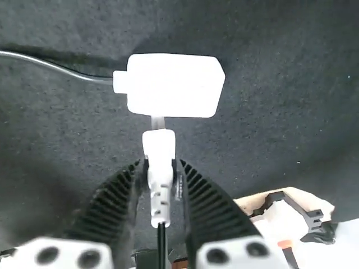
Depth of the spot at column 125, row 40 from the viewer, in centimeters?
Roughly 13.0 cm from the viewpoint.
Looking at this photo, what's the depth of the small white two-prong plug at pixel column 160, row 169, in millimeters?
The small white two-prong plug at pixel column 160, row 169 sits about 121 mm away.
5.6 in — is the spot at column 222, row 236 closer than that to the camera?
Yep.
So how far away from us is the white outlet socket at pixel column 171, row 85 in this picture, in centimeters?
12.8 cm, roughly.
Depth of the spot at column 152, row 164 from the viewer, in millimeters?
It's 122 mm away.
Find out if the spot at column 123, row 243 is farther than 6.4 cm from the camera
Yep.
